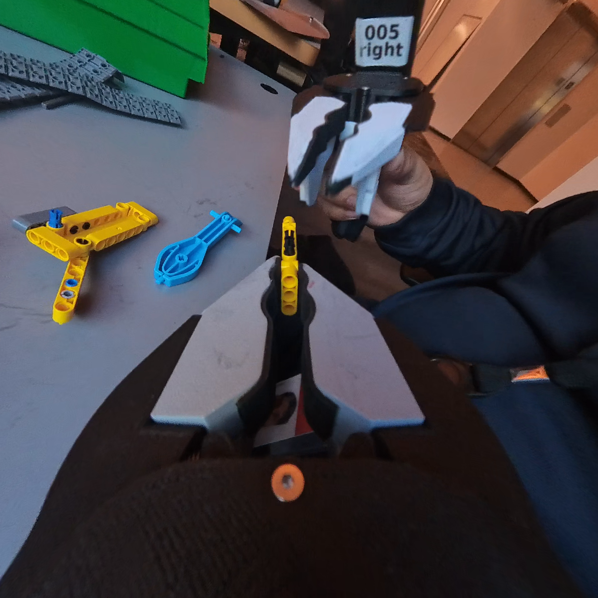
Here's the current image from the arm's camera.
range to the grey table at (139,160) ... 9.3 inches
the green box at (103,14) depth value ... 10.2 inches
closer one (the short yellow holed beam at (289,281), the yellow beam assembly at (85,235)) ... The short yellow holed beam
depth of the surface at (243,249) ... 9.0 inches
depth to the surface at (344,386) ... 2.9 inches
